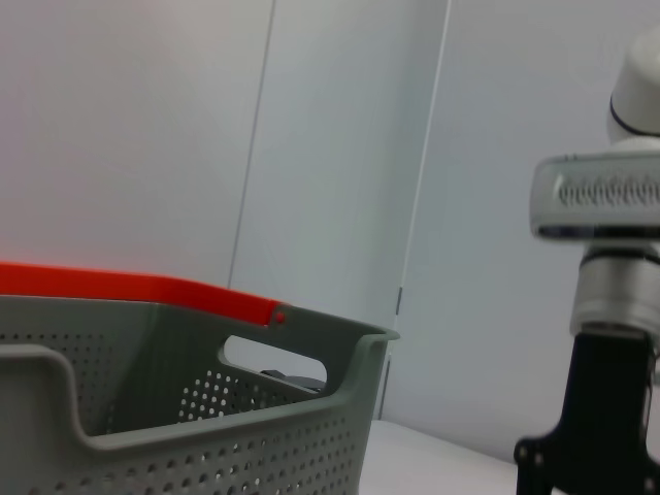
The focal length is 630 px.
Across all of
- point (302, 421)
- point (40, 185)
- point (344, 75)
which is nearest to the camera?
point (302, 421)

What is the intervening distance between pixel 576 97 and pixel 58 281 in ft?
2.301

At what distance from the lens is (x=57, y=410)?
220 mm

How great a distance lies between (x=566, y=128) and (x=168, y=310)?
0.601 meters

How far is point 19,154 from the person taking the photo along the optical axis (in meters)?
0.459

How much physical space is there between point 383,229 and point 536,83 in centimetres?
29.7

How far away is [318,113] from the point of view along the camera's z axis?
28.83 inches

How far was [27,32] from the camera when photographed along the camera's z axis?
1.477 feet

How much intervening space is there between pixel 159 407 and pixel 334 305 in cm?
32.0

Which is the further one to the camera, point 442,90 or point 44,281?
point 442,90

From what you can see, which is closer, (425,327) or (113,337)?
(113,337)

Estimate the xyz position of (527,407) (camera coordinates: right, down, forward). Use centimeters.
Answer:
(27.9, 21.5, 86.7)

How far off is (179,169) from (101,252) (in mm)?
107

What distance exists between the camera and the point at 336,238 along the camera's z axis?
805 mm

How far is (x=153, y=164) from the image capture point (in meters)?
0.554

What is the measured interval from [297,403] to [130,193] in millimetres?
284

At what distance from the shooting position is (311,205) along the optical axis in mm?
751

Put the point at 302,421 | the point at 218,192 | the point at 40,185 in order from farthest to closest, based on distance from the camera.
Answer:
the point at 218,192 → the point at 40,185 → the point at 302,421

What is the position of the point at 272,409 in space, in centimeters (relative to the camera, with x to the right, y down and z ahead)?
(-2.6, 8.0, 31.9)

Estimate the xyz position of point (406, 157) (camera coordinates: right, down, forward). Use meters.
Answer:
(0.121, -0.138, 0.917)

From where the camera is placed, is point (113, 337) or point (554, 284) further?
point (554, 284)

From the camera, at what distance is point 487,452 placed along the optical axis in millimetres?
891

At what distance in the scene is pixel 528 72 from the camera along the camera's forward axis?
2.939 ft
